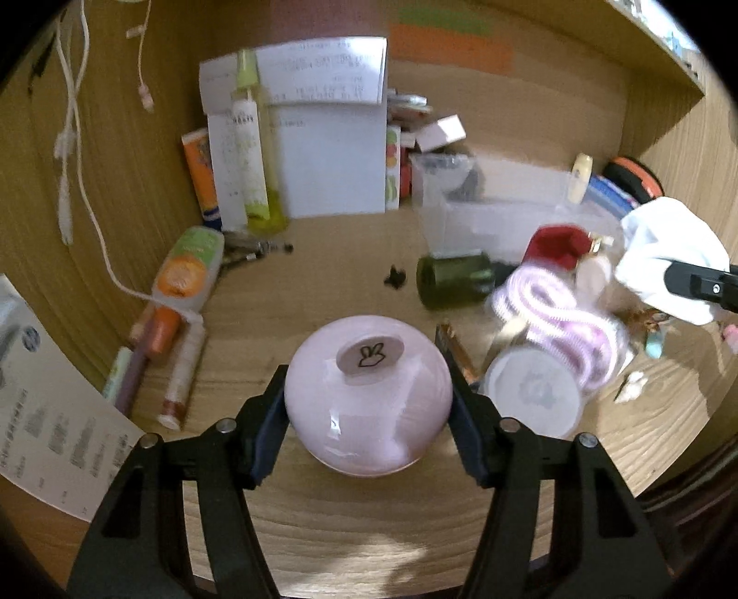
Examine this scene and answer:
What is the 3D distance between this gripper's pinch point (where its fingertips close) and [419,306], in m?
0.105

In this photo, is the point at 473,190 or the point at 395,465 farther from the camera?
the point at 473,190

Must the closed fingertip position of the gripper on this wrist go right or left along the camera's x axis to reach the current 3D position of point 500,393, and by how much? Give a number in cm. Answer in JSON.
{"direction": "right", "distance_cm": 6.9}

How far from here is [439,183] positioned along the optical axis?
0.339m

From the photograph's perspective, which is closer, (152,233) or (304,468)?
(304,468)

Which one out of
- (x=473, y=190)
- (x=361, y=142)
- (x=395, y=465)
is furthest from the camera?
(x=473, y=190)

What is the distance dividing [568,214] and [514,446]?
22.4cm

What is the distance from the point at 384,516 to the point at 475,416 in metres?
0.081

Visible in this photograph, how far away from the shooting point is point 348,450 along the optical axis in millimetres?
79

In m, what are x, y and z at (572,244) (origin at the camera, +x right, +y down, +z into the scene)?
(0.173, -0.046, 0.194)

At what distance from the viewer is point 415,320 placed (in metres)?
0.212

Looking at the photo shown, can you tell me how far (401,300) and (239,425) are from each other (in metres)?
0.171

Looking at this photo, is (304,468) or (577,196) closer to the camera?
(304,468)

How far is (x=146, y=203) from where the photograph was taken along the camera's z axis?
18.7 cm

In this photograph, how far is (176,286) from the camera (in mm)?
200

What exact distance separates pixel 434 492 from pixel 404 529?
0.084 ft

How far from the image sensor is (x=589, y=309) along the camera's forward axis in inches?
7.15

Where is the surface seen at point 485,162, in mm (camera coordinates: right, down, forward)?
(148, -174, 312)

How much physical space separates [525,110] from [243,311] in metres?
0.521

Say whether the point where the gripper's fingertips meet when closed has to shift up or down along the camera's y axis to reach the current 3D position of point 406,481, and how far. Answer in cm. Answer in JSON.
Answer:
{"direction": "down", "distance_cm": 6.1}

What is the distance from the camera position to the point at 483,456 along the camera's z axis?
0.221 ft

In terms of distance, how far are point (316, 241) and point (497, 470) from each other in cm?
27.6

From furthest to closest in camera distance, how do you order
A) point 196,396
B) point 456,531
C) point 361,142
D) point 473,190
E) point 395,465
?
point 473,190 → point 361,142 → point 196,396 → point 456,531 → point 395,465

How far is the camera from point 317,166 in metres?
0.304

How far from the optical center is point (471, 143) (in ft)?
1.320

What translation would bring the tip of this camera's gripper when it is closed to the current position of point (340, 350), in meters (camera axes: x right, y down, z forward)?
(-0.009, -0.017, -0.038)

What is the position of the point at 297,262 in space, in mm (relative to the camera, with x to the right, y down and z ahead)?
(-70, -35, 269)
